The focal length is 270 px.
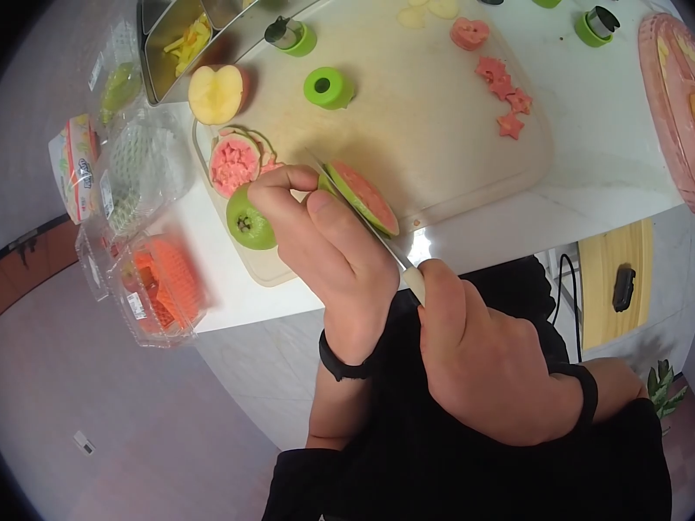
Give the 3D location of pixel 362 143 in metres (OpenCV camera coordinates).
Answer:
(0.011, -0.096, 0.204)

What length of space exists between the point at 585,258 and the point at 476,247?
1.460ft

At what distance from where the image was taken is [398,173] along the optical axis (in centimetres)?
20.4

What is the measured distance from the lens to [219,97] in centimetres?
19.1

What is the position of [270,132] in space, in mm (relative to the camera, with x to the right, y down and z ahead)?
(-74, -120, 225)

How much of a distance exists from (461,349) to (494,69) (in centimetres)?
19.6

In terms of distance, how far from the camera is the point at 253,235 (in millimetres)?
241

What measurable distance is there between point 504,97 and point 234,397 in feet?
9.07

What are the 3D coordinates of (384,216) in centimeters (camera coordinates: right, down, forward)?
(2.6, -3.1, 18.5)

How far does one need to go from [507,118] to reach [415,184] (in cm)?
9.4

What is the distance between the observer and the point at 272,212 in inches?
6.15

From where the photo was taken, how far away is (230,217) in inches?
9.45

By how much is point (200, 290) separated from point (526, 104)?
1.458 ft

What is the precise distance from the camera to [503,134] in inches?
6.32

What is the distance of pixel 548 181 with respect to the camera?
165mm

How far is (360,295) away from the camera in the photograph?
0.608ft

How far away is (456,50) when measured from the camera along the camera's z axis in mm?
148

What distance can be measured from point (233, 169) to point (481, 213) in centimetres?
23.3
